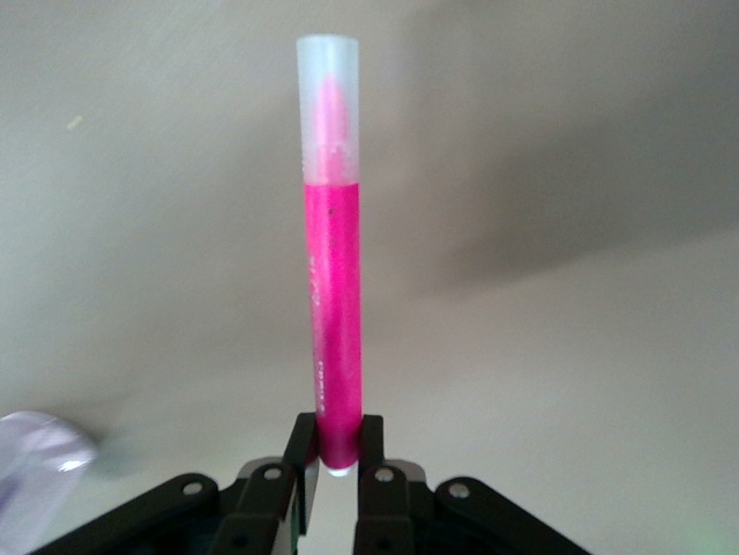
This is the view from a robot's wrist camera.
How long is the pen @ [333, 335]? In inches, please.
5.1in
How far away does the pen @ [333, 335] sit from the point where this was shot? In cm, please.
13.0cm
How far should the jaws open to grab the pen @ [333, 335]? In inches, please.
0.6in
